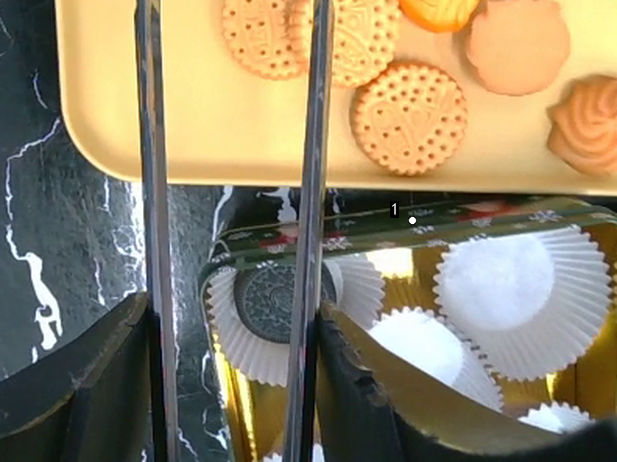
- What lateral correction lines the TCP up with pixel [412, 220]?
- right 7.3 cm
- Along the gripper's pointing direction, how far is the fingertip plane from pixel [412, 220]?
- 9.1 cm
